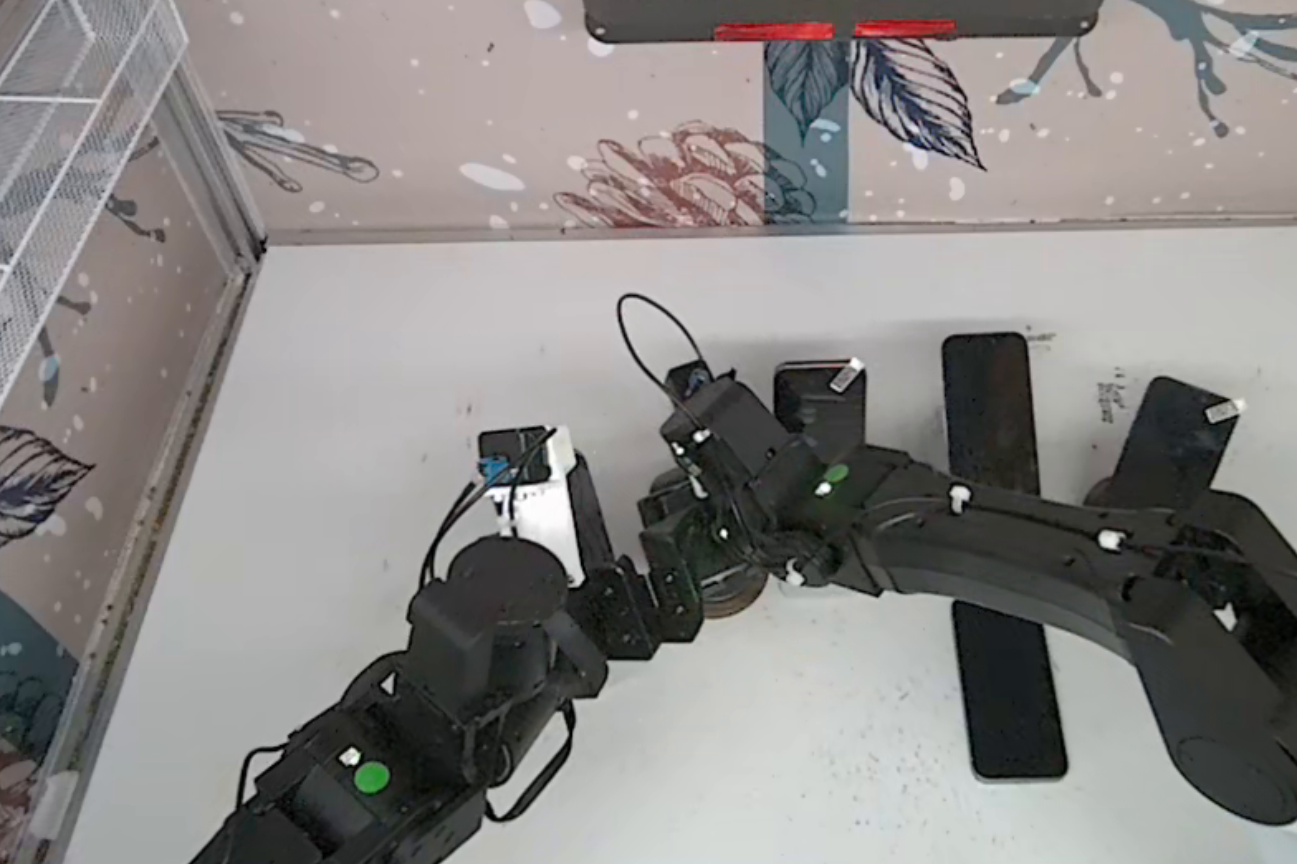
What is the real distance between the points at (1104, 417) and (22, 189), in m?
0.88
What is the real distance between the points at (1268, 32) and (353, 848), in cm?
101.0
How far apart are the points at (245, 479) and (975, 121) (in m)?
0.77
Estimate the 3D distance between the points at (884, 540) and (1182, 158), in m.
0.74
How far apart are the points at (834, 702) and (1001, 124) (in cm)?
59.6
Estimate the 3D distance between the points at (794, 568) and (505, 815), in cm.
20.6
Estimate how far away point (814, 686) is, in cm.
92.3
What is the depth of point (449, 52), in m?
1.12
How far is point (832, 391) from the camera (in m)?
0.91
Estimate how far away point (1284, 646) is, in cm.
55.9
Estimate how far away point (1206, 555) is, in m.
0.56
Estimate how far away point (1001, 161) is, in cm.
123.0
